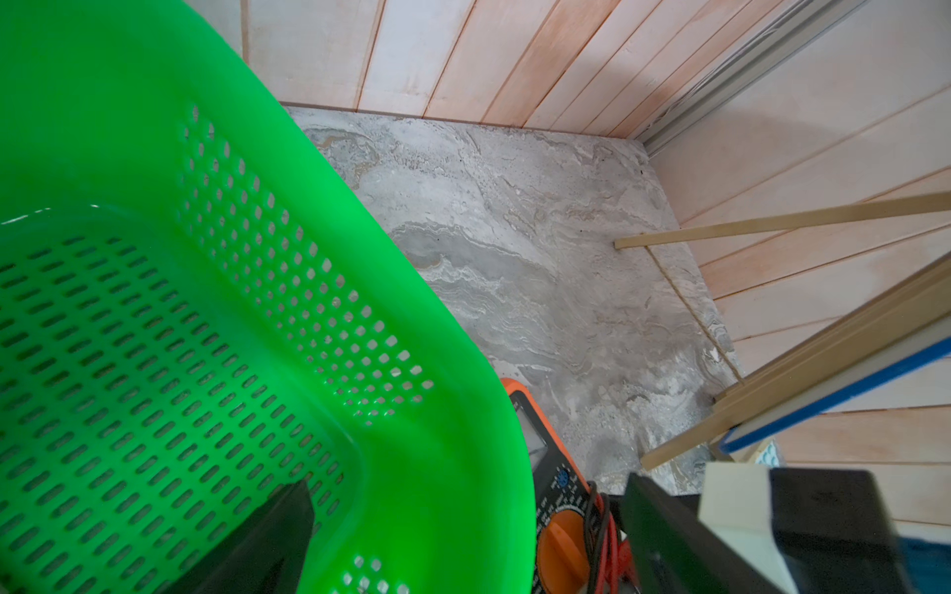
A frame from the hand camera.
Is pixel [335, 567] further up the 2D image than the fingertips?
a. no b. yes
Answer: a
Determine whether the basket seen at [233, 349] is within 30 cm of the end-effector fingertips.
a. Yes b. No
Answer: a
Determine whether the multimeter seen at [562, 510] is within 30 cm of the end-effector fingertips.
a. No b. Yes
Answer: b
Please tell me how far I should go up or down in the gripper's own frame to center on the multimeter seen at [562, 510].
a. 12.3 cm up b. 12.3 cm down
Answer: b
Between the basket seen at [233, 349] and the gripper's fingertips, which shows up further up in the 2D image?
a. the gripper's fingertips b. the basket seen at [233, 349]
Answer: b
